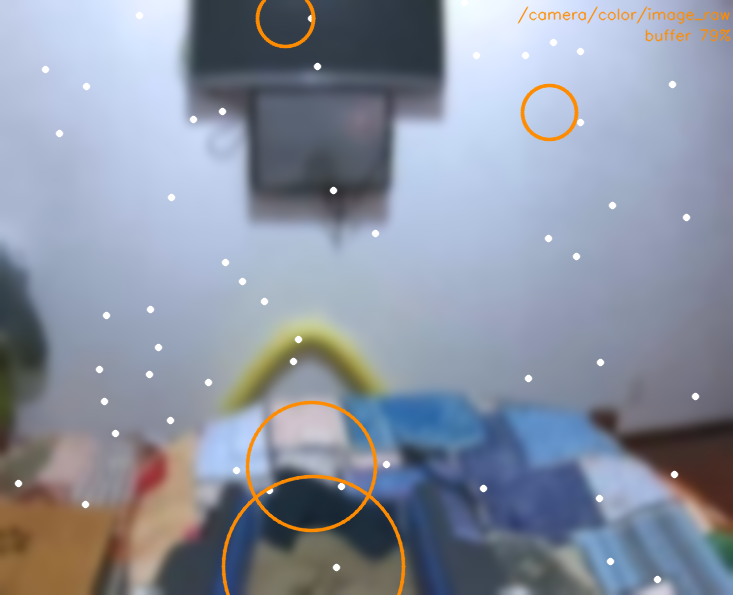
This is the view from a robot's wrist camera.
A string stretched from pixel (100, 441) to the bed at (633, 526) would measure 102.8 centimetres.
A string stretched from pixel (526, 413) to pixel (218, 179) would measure 108.6 centimetres.
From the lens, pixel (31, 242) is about 145.4 centimetres away.
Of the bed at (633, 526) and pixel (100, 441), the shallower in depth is the bed at (633, 526).
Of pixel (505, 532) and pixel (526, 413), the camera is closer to pixel (505, 532).
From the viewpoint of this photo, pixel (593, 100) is 165.9 centimetres away.
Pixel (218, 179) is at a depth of 152.8 centimetres.
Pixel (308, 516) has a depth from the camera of 61.0 centimetres.
